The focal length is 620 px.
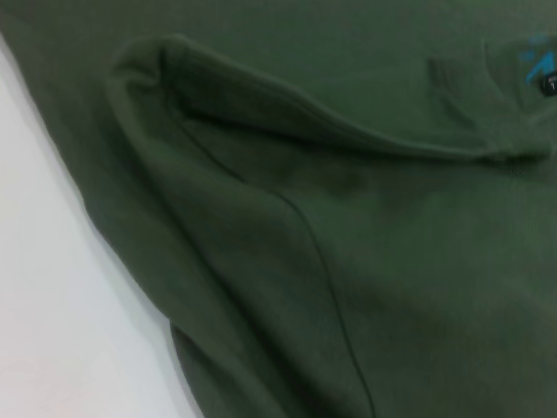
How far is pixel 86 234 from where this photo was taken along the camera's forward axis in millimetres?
233

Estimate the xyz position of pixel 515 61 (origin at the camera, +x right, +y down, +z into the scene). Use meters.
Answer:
(0.146, -0.090, 0.385)

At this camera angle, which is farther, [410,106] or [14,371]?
[410,106]

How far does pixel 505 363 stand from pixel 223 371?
0.364ft

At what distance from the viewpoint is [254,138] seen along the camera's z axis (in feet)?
0.932

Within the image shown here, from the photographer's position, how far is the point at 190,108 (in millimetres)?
282

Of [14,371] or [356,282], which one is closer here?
[14,371]

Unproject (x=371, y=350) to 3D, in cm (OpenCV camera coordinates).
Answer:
(3.5, 5.3, 23.3)

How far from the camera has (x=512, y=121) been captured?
1.127 feet

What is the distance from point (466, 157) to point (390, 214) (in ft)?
0.214

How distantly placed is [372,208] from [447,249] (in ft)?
0.122

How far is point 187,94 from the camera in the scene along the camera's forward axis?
27.9 centimetres

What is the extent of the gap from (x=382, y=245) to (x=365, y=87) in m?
0.107

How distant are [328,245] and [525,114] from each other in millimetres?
171

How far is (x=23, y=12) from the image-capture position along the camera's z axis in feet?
0.977

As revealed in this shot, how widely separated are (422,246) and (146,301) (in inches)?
4.68

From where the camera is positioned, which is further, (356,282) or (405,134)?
(405,134)

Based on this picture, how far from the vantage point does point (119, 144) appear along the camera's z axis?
0.258 m

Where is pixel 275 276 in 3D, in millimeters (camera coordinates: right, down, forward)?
(-1, 26, 238)

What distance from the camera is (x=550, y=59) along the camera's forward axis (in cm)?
39.7

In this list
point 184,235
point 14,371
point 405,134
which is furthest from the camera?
point 405,134

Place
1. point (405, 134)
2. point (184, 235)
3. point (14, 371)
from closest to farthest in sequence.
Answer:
1. point (14, 371)
2. point (184, 235)
3. point (405, 134)

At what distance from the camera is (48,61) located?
0.919ft
